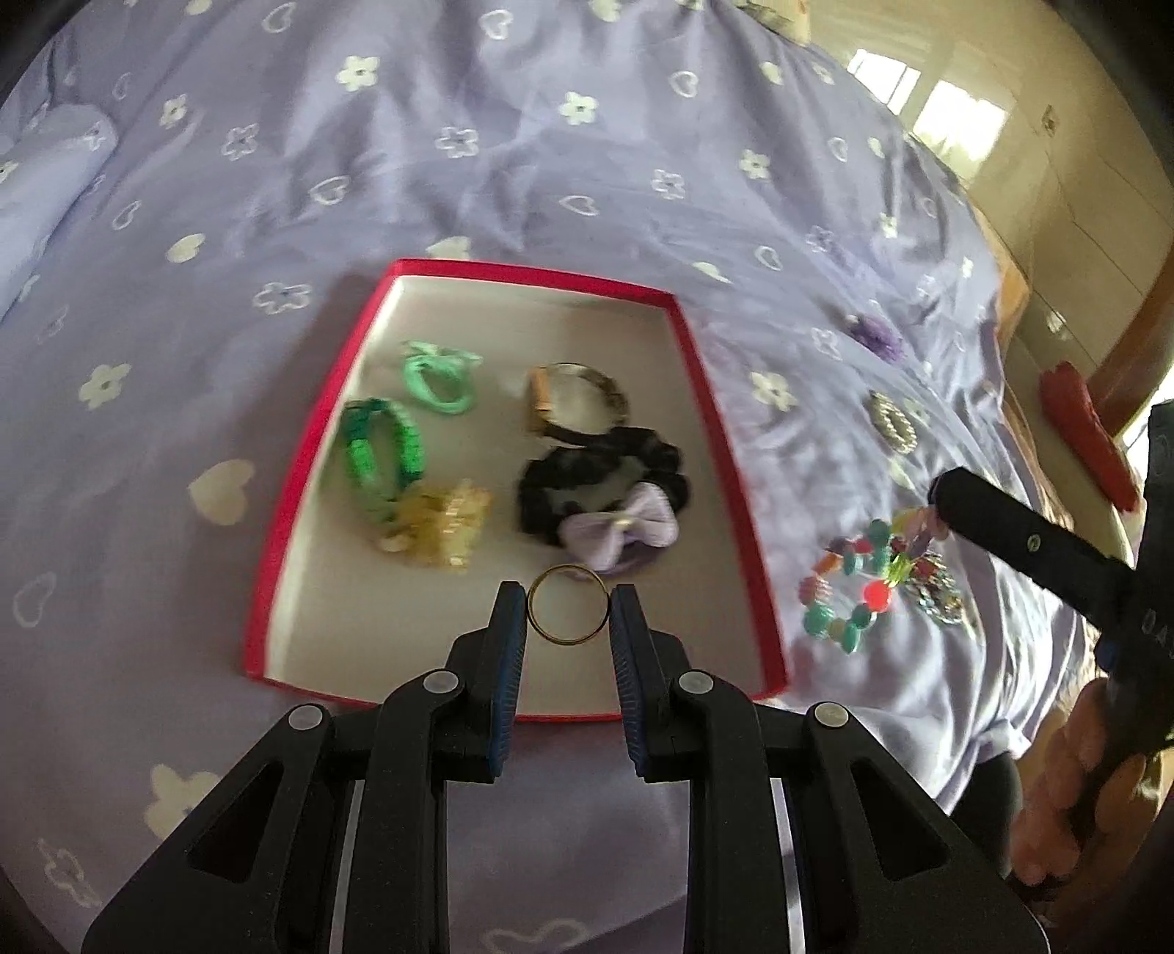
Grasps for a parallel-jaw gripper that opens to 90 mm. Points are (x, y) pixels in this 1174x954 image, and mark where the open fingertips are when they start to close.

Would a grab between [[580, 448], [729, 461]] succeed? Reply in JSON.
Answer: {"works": false, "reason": "finger_hits_object"}

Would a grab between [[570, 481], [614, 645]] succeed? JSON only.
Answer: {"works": false, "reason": "finger_hits_object"}

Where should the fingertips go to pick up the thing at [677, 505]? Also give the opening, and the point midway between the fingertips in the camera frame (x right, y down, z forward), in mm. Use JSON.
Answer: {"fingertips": [[599, 430], [694, 522]], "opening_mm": 70, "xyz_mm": [41, -4, 232]}

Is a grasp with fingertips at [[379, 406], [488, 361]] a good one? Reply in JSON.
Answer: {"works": false, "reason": "blocked"}

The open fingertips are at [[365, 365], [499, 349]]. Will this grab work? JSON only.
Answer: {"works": false, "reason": "slips"}

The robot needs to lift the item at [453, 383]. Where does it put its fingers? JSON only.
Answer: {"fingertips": [[426, 429], [445, 343]]}

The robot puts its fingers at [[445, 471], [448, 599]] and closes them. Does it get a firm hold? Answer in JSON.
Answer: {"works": true}

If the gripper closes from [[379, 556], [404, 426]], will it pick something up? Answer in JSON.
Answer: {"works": false, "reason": "slips"}

